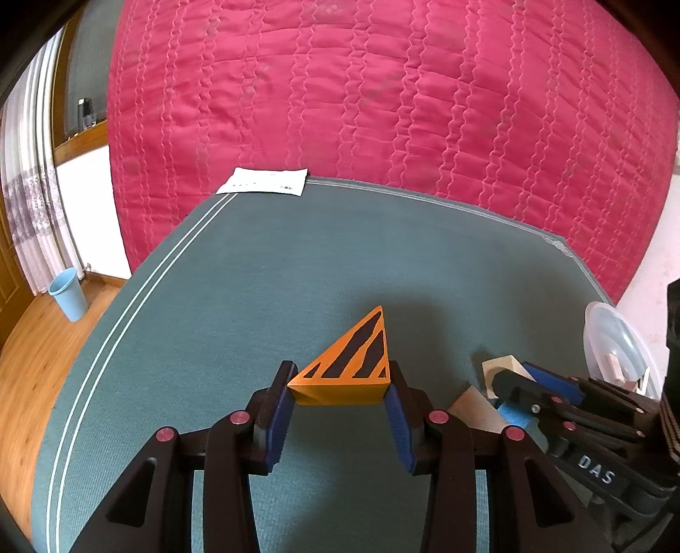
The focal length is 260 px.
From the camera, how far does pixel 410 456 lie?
2.53 inches

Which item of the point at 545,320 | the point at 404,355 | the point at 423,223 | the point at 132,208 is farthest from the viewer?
the point at 132,208

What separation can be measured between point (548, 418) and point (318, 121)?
516 millimetres

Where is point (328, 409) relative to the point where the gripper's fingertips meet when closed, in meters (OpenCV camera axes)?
(-0.008, 0.037, 0.029)

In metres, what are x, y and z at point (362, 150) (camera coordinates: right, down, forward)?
(0.038, -0.276, 0.432)

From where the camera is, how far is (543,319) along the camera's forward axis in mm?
250

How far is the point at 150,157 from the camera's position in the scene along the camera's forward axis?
1.405ft

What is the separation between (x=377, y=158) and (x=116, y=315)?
47.4cm

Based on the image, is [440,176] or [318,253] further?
[440,176]

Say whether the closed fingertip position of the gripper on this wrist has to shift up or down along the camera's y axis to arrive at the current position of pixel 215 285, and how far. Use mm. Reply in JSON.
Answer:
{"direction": "up", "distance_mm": 48}

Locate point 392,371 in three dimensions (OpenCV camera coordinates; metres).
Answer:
(0.021, 0.030, 0.104)

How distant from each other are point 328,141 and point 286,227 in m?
0.235

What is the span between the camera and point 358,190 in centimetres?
42.9

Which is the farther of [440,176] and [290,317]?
[440,176]

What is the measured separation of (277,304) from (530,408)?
20.4 centimetres

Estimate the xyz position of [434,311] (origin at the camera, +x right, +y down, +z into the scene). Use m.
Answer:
(0.088, 0.012, 0.237)

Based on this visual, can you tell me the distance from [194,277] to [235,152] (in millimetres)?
346

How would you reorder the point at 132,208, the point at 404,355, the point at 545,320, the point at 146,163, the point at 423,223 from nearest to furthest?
the point at 404,355, the point at 545,320, the point at 423,223, the point at 146,163, the point at 132,208

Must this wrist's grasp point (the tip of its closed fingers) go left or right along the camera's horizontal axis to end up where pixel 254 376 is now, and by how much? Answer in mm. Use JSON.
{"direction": "left", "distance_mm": 60}

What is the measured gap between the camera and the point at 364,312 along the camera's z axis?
0.743 ft

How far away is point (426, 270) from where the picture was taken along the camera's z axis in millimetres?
283

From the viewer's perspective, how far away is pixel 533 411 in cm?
10.8

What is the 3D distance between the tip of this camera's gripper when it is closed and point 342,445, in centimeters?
5.6

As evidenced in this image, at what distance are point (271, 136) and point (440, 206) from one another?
13.63 inches

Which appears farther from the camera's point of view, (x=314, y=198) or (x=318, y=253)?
(x=314, y=198)

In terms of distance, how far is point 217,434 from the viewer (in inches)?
2.63

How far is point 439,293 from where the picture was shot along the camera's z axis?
0.258 m
